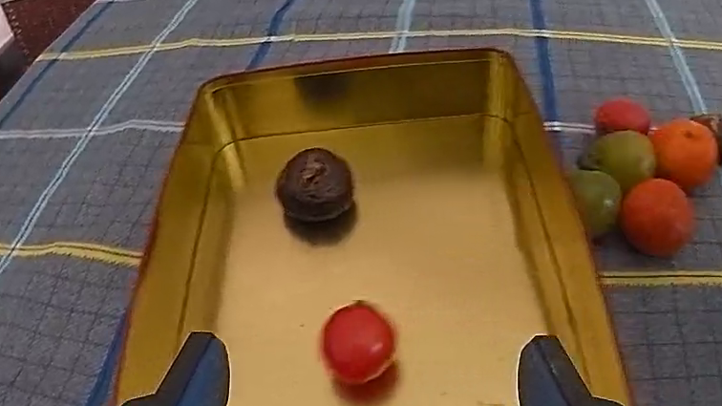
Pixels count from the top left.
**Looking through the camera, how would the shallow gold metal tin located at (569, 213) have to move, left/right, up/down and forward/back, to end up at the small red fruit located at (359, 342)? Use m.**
0.086 left, then 0.050 down, then 0.009 back

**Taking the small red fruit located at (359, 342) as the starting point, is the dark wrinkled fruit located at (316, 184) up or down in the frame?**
up

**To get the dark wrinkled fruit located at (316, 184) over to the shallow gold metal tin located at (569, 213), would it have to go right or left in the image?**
right

